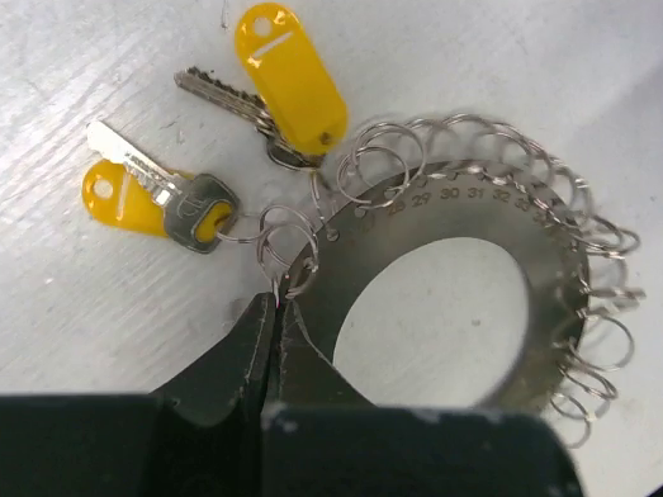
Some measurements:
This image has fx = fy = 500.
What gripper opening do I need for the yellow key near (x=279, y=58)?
0.02 meters
